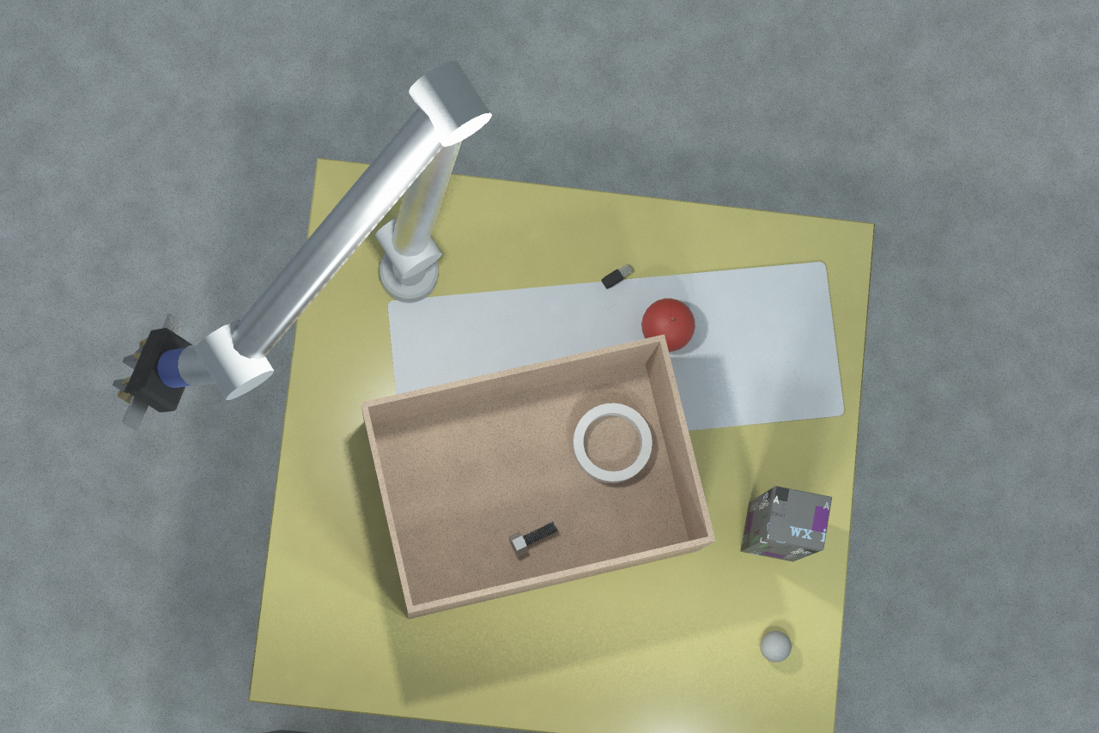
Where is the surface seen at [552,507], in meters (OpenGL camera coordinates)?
(0.004, -0.182, -2.673)

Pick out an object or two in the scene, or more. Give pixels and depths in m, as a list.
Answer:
- bolt (531,538): 2.647 m
- plug (616,276): 2.717 m

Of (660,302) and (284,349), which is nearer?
(660,302)

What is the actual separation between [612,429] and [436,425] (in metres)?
0.23

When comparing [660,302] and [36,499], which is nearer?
[660,302]

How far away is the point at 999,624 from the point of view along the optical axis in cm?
363.0

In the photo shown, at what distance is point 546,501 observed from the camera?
267.4 cm

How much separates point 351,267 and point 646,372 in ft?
1.34

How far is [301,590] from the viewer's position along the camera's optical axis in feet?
8.66

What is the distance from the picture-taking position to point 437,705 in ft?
8.62

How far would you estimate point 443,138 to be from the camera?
201.9cm

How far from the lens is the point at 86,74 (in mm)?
3685

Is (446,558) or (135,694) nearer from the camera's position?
(446,558)

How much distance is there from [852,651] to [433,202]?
1.62 meters

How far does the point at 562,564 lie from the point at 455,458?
19.3 centimetres

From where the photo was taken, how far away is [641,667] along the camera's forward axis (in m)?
2.65

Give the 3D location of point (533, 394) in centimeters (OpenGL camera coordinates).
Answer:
(-2.1, -3.6, -269.5)

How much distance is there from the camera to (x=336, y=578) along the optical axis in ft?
8.68
